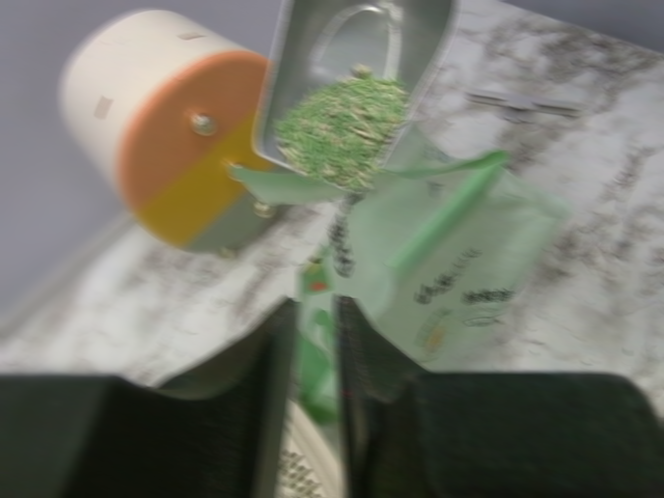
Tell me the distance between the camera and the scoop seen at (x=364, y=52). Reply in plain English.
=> In camera coordinates, the scoop seen at (x=364, y=52) has a depth of 22.7 centimeters.
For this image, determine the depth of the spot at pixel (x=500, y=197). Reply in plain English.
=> The spot at pixel (x=500, y=197) appears at a camera distance of 26.6 centimeters.
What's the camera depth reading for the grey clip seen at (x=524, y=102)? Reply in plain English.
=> Relative to the camera, the grey clip seen at (x=524, y=102) sits at a depth of 55.2 centimeters.
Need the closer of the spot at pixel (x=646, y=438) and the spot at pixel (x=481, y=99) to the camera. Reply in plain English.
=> In the comparison between the spot at pixel (x=646, y=438) and the spot at pixel (x=481, y=99), the closer to the camera is the spot at pixel (x=646, y=438).
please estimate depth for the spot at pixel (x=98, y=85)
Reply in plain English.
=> Measured from the camera, the spot at pixel (x=98, y=85) is 40.9 centimeters away.
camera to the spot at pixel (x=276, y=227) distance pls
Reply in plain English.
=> From the viewpoint of this photo, the spot at pixel (x=276, y=227) is 58.2 centimeters away.
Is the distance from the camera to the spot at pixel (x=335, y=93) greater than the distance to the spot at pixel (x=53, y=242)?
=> no
